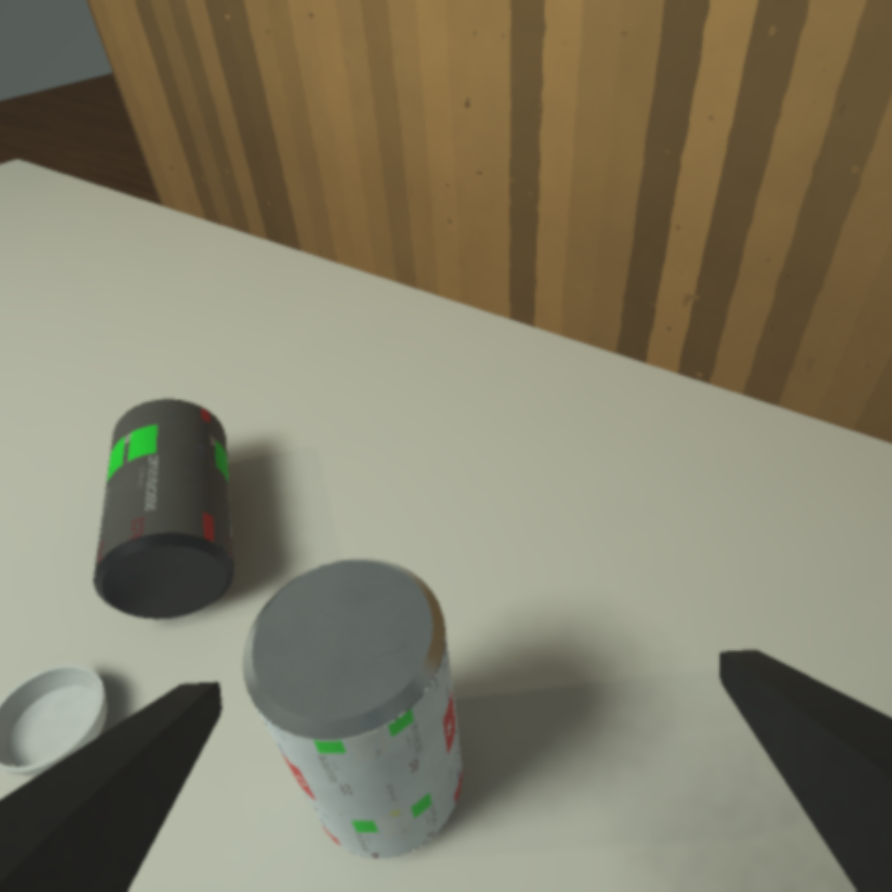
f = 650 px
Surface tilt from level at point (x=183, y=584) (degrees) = 90°
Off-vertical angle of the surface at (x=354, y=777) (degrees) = 0°
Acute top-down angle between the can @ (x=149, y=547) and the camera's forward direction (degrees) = 13°
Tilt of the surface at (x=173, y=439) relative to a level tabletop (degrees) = 22°
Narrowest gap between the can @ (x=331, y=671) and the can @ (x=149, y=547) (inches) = 4 in
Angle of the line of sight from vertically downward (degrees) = 48°
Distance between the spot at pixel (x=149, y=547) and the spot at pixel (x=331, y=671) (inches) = 6 in
